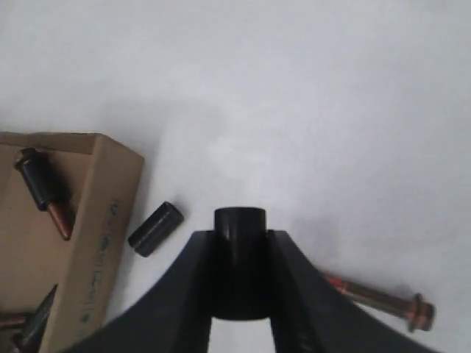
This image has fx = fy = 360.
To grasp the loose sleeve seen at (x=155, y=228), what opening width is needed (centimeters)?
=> 1.8 cm.
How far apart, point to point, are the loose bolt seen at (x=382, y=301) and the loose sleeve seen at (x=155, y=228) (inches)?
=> 5.4 in.
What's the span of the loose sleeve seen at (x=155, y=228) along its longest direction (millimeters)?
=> 37 mm.
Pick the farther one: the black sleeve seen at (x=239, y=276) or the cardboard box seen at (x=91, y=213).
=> The cardboard box.
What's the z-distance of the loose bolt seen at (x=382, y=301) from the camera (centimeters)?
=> 20.0 cm.
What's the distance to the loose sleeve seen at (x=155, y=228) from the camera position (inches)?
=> 9.0 in.
